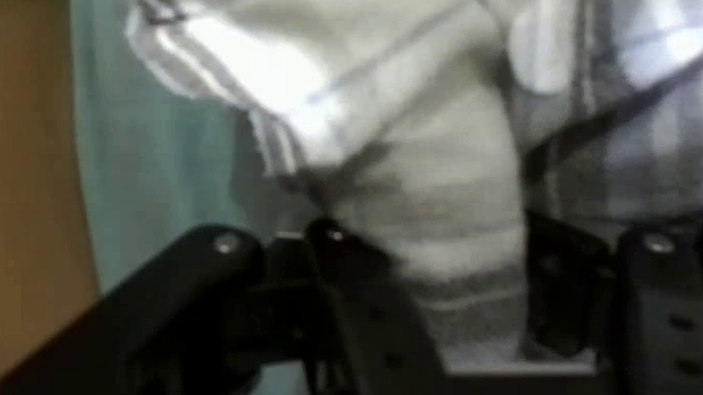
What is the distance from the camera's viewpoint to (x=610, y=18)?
0.137 m

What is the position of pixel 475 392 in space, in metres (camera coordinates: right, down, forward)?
(0.015, 0.023, 0.096)

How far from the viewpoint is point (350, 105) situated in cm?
12.6

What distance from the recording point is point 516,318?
0.134 m

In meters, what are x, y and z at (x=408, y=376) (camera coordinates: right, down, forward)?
(0.006, 0.020, 0.090)

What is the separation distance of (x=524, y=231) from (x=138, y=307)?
66mm

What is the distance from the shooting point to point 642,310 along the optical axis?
0.105m

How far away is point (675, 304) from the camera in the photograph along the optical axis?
108 millimetres

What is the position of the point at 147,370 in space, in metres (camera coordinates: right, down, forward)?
(-0.027, 0.023, 0.100)

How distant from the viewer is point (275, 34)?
12.5cm

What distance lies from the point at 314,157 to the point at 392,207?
0.016 metres

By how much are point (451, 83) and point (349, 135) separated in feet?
0.068

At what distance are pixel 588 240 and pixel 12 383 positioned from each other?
9.2 centimetres

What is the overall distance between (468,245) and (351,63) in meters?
0.036

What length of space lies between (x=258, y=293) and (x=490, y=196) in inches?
1.62

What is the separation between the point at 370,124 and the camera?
127 mm

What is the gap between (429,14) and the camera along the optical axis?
128 millimetres

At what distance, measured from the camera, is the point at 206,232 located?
124 millimetres
